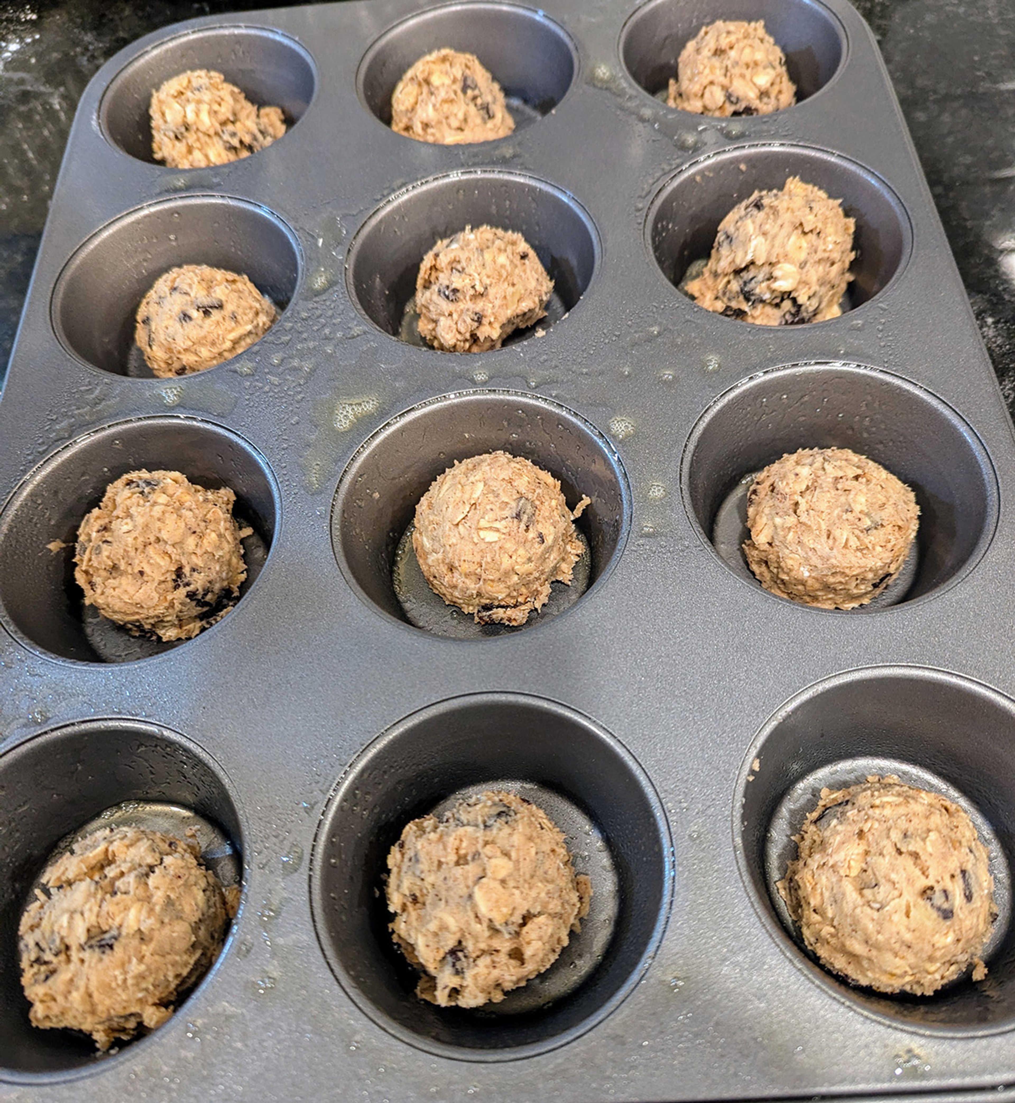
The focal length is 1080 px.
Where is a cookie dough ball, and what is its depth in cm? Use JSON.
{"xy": [890, 888], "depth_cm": 19.5}
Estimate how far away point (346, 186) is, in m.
0.281
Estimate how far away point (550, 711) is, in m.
0.210
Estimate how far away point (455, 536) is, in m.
0.230
